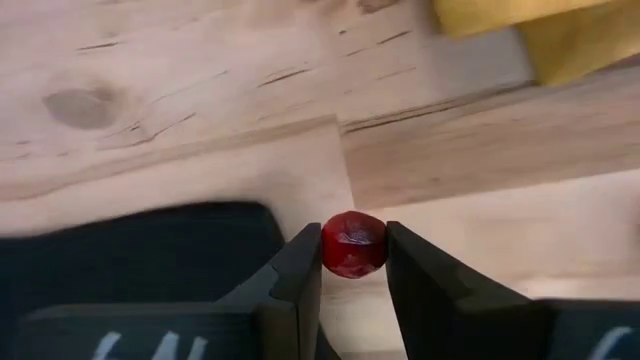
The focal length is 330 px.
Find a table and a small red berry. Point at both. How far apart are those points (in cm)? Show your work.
Table: at (200, 119), depth ≈ 12.9 cm
Small red berry: at (352, 243), depth ≈ 9.8 cm
Offset in the image plane ≈ 7.2 cm
Depth offset = 12.9 - 9.8 = 3.1 cm
Distance = √(offset in the image plane² + depth offset²) = √(7.2² + 3.1²) = 7.8 cm
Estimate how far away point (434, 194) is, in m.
0.136
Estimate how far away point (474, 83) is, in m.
0.116
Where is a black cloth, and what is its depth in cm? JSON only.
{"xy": [131, 261], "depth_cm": 15.6}
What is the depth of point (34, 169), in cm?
14.5
